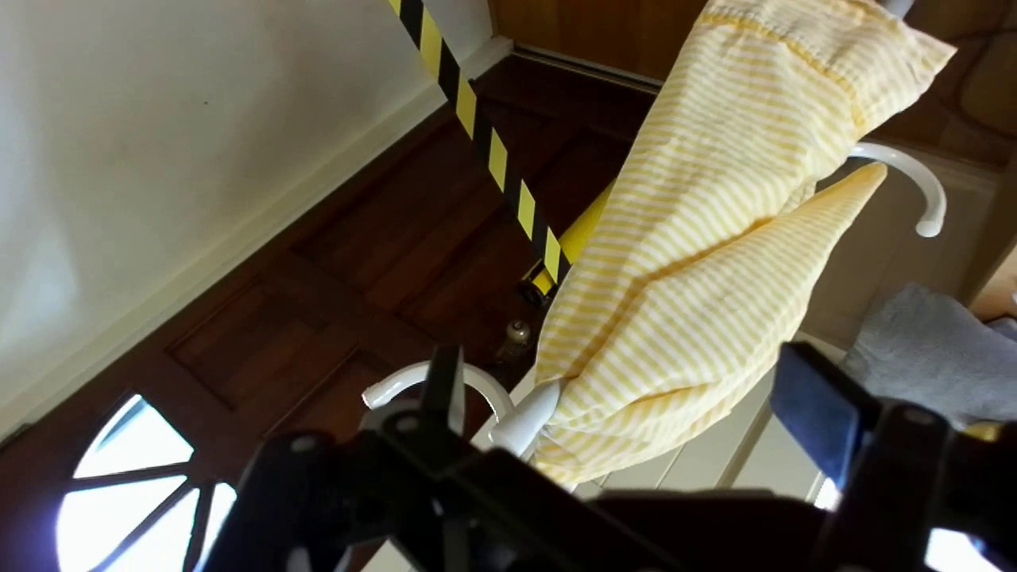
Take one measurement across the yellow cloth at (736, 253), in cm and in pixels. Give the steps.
True size ≈ 13.2 cm
Edges: (615, 186), (810, 295)
Apparent size = √((810 − 615)² + (295 − 186)²) = 223 px
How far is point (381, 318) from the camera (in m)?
1.380
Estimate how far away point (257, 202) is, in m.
1.611
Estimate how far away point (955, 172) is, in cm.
144.2
